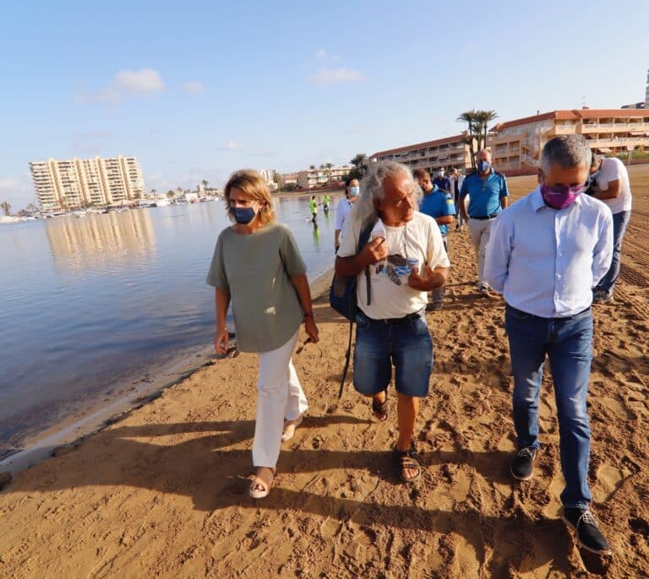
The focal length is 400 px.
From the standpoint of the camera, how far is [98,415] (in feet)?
15.2

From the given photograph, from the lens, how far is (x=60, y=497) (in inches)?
113

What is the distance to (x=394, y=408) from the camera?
350 cm

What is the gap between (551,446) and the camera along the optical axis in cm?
277

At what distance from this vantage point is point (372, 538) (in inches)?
87.6

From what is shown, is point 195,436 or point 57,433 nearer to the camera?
point 195,436

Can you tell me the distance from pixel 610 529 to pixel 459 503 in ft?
2.50

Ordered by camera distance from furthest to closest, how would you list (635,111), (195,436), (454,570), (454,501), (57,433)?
(635,111) > (57,433) > (195,436) > (454,501) > (454,570)

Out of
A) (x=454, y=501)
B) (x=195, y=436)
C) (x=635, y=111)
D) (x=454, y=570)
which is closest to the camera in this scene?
(x=454, y=570)

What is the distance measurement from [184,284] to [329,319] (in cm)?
673

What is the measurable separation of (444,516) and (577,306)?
4.63ft

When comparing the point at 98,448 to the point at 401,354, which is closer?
the point at 401,354

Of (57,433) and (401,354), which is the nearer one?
(401,354)

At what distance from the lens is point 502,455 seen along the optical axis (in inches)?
109

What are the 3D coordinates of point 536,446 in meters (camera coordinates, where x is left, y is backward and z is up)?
(-1.39, -2.59, -1.03)

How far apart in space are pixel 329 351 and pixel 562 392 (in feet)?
10.7

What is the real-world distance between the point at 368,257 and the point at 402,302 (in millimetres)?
368

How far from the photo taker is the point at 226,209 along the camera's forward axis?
97.7 inches

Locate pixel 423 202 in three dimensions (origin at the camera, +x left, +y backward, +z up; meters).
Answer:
(-1.44, -5.72, 1.27)

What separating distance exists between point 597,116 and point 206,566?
6499cm

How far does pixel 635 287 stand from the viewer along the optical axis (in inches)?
226

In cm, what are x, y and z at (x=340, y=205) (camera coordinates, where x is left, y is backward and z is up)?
(-27, -677, 144)

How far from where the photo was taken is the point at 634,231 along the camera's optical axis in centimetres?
962
